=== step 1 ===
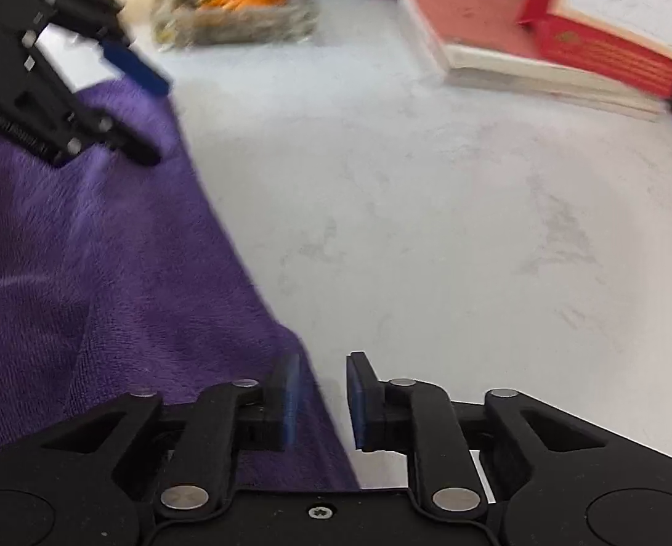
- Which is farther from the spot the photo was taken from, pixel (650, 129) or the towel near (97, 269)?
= pixel (650, 129)
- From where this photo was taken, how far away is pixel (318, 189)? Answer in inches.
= 10.3
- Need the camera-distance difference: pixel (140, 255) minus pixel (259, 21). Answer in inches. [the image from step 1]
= -4.8
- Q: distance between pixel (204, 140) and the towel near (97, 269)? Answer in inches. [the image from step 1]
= 4.6
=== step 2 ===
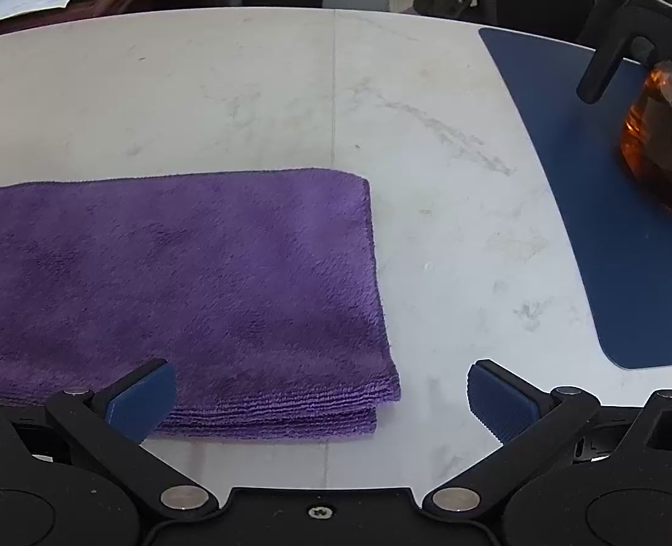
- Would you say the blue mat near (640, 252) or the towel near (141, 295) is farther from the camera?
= blue mat
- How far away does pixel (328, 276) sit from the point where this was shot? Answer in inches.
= 9.3
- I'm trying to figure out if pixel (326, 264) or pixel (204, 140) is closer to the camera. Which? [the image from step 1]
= pixel (326, 264)
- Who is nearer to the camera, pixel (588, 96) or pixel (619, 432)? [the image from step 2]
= pixel (619, 432)
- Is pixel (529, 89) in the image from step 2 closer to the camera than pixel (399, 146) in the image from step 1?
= No
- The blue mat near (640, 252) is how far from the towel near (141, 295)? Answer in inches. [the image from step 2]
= 12.5
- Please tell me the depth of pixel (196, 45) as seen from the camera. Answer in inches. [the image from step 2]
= 14.9
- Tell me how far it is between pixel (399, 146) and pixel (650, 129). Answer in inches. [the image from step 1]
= 11.6
